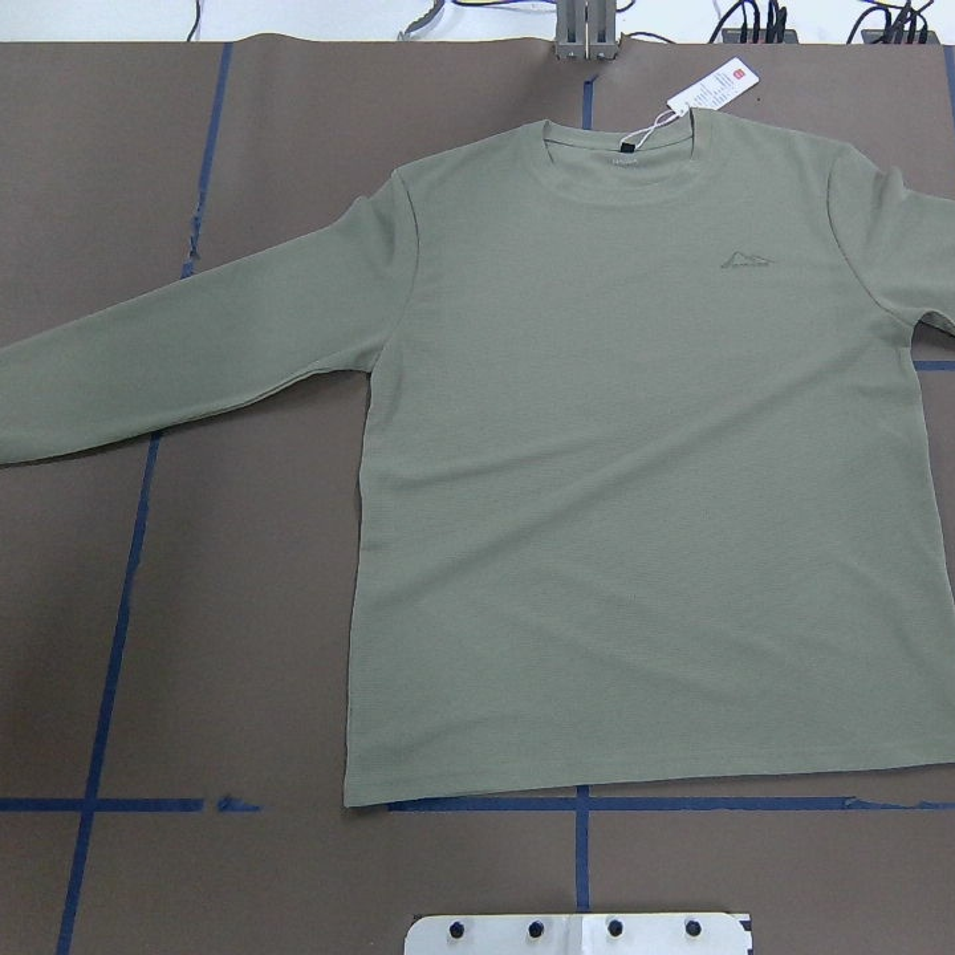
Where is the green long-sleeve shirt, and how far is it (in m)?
(647, 500), 0.852 m
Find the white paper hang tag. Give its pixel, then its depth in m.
(728, 82), 1.023 m
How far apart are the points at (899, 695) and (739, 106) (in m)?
0.642
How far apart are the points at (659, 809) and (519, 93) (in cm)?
75.4
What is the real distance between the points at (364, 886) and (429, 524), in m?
0.302
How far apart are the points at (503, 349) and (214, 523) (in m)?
0.310
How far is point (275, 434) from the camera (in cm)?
86.9
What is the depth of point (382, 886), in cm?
73.4
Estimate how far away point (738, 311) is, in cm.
91.8
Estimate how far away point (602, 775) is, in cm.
76.1
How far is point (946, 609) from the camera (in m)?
0.810
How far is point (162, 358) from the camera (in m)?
0.894
